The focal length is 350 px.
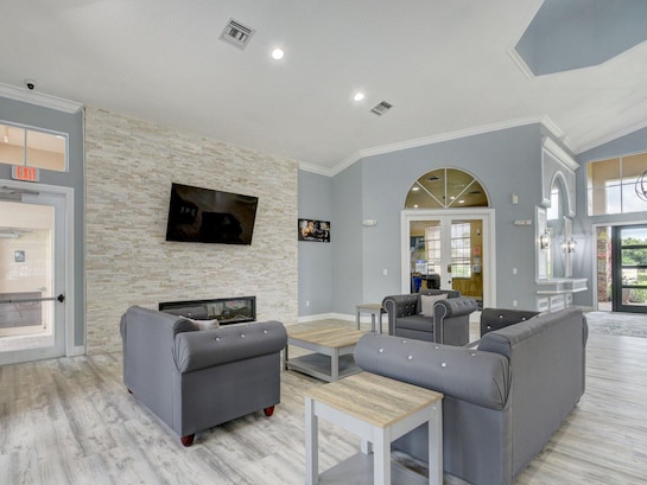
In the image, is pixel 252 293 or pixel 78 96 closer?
pixel 78 96

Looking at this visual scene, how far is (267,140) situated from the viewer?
644cm

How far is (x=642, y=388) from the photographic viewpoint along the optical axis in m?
3.70

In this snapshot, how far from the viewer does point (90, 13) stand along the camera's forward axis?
3.44 metres

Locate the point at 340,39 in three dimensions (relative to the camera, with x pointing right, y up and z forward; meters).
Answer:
(0.20, 2.46, 4.23)

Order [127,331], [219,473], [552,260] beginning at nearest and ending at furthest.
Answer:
1. [219,473]
2. [127,331]
3. [552,260]

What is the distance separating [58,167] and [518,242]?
7484mm

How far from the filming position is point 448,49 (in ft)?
15.2

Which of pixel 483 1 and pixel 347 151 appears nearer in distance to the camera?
pixel 483 1

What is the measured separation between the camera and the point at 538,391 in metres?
2.20

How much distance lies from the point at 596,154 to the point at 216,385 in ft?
34.8

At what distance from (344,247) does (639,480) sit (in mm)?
6045

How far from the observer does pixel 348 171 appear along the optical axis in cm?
788

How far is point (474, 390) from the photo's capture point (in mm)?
1803

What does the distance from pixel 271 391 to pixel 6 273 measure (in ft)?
12.8

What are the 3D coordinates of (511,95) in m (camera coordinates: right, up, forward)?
(3.05, 2.41, 5.80)

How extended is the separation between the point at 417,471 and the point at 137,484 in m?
1.65

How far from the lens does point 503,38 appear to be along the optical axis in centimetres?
457

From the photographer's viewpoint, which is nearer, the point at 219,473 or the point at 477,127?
the point at 219,473

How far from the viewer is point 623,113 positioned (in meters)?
7.61

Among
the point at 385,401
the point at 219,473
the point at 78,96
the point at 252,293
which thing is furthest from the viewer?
the point at 252,293

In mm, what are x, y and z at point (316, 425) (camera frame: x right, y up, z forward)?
(-41, -976, 1876)

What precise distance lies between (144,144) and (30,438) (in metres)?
4.07
